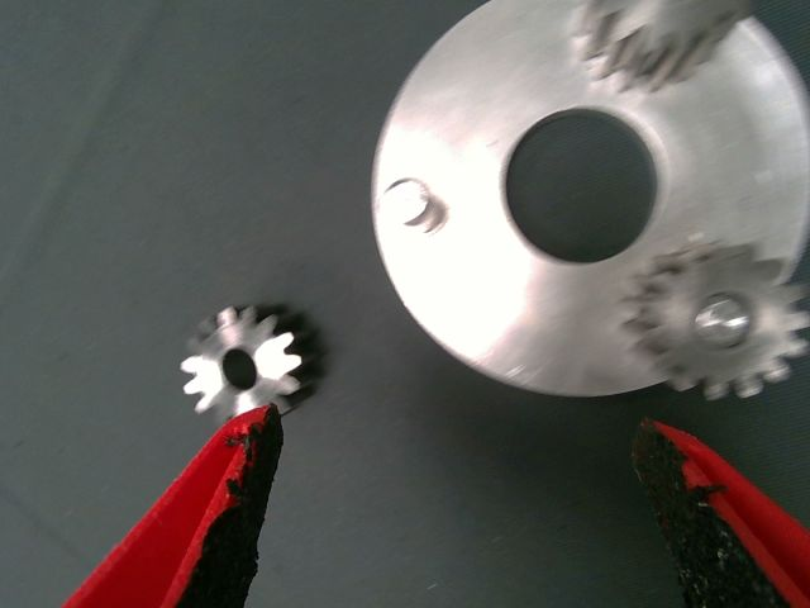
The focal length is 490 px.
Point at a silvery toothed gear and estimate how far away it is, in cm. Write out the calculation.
Location: (241, 364)
Edge pixels: (181, 367), (300, 357)
Apparent size = √((300 − 181)² + (367 − 357)²) = 119 px
True size ≈ 4.1 cm
Distance from the camera = focal length × true size / apparent size = 490 × 4.1 / 119 = 16.9 cm
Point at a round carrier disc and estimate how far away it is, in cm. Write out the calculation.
Location: (535, 319)
Edge pixels: (570, 394), (602, 80)
Apparent size = √((602 − 570)² + (394 − 80)²) = 316 px
True size ≈ 10.0 cm
Distance from the camera = focal length × true size / apparent size = 490 × 10.0 / 316 = 15.5 cm
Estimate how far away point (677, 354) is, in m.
0.133
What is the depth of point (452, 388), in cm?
17.3
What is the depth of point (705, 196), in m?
0.150
